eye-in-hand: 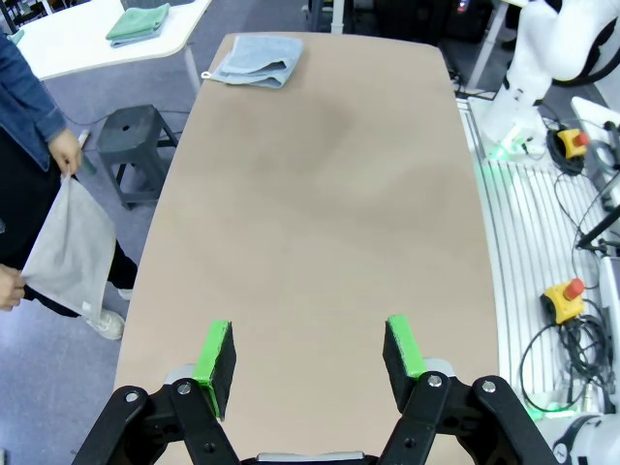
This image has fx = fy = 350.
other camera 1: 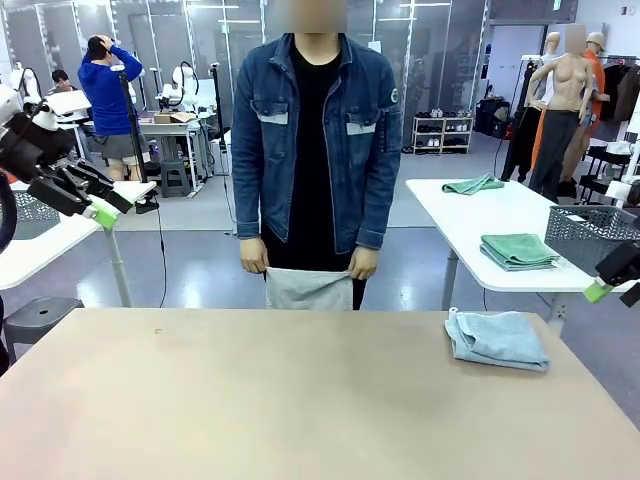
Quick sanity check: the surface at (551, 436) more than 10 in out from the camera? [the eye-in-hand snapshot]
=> Yes
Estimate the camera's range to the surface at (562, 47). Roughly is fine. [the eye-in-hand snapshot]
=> 20 in
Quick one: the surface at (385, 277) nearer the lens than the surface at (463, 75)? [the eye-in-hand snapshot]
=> Yes
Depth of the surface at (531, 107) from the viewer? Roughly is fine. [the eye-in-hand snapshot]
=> 28 in
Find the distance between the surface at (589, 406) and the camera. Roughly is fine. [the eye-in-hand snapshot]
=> 19 in
